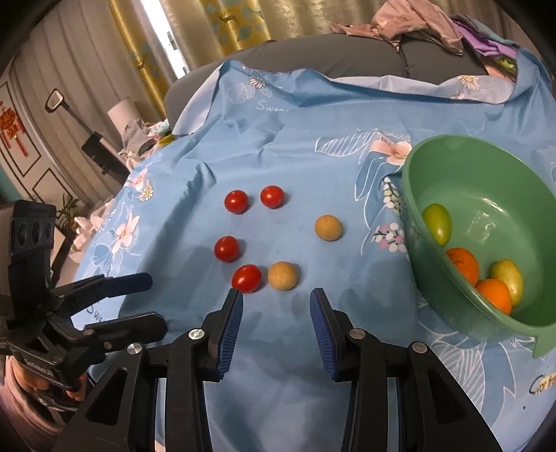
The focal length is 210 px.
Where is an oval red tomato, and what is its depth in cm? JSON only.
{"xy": [246, 280], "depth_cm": 18.9}
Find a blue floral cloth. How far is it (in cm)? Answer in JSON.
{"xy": [333, 143], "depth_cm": 27.6}
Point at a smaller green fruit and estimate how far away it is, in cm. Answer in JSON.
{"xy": [437, 218], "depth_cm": 15.0}
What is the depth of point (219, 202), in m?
0.304
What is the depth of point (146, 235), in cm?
31.0
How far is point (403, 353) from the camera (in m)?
0.064
